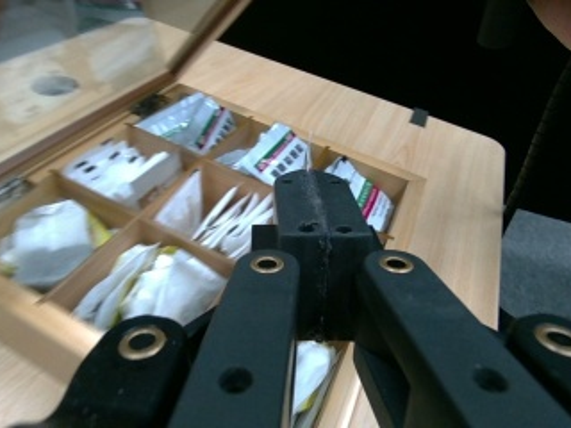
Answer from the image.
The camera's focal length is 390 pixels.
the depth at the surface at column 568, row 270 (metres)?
1.328 metres
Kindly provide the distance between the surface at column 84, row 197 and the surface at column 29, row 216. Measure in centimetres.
3.2 centimetres
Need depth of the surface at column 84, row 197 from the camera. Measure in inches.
9.4 inches
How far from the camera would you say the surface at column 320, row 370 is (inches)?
7.7 inches
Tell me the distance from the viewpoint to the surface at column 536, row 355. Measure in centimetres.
5.5 centimetres
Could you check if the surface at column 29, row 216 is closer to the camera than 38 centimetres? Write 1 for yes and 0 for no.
1
